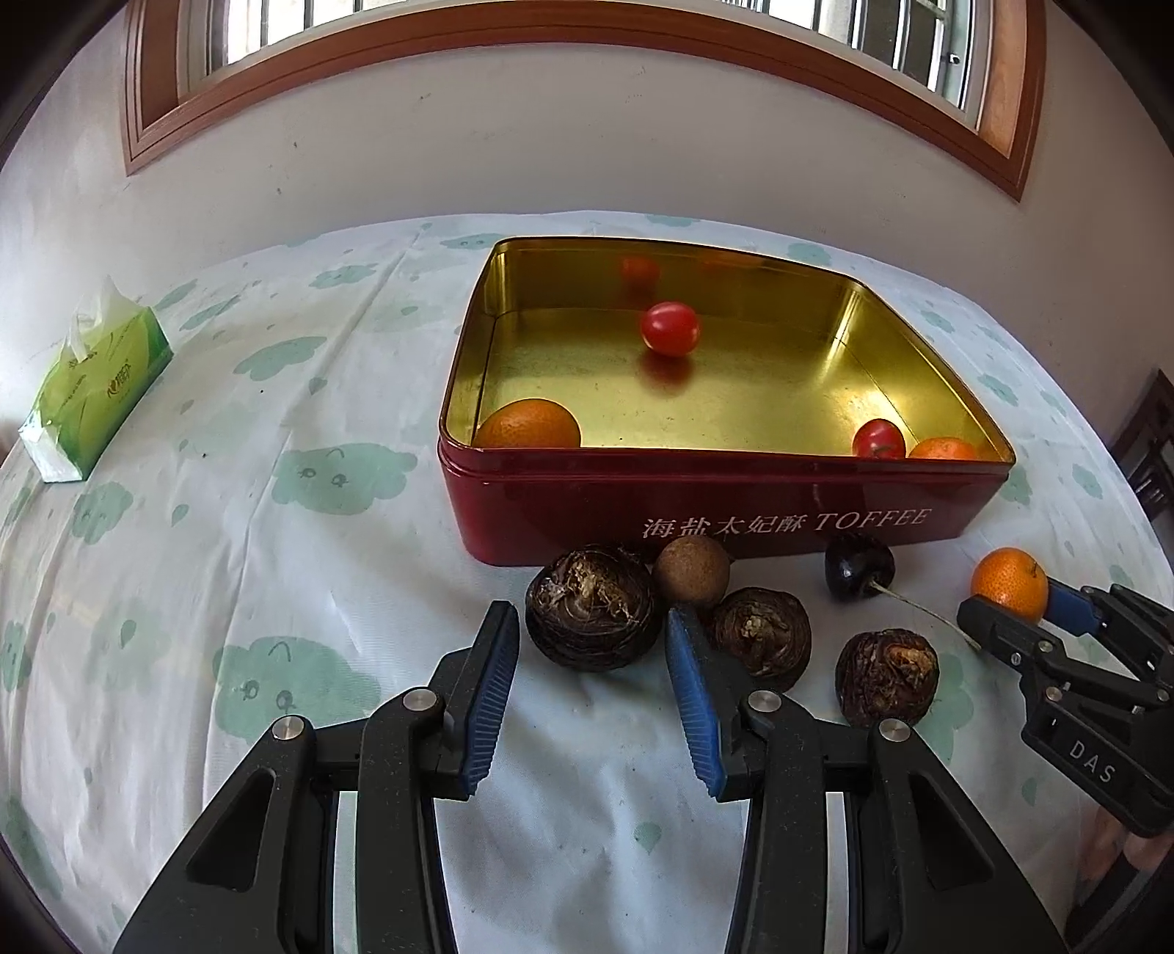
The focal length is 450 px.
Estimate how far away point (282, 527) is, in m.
0.149
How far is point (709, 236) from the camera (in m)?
0.392
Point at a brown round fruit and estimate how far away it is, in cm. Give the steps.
Location: (690, 571)
Edges: (654, 563), (729, 577)
Span in pixels = sqrt((729 - 654)^2 + (577 - 563)^2) = 76 px
Physical span: about 2.3 cm
Distance = focal length * physical span / span in pixels = 450 * 2.3 / 76 = 13.6 cm
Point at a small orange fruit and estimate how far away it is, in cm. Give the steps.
Location: (532, 422)
Edges: (483, 423), (577, 423)
Span in pixels = 577 - 483 = 94 px
Physical span: about 3.3 cm
Distance = focal length * physical span / span in pixels = 450 * 3.3 / 94 = 15.8 cm
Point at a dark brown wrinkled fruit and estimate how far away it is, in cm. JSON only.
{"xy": [886, 674], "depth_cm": 10.6}
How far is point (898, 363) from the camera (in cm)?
21.7
